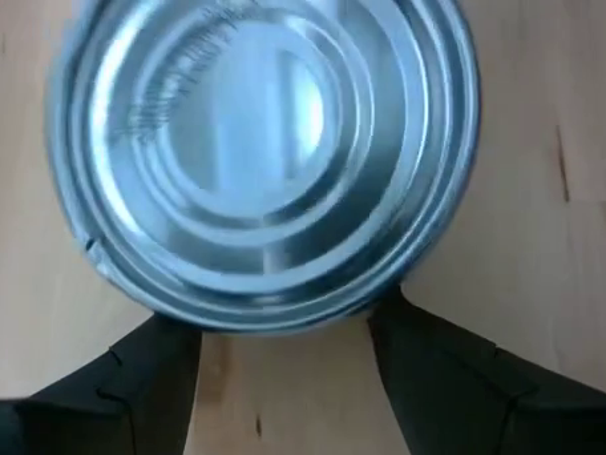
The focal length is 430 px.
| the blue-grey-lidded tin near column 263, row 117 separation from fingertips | 0.054 metres. |
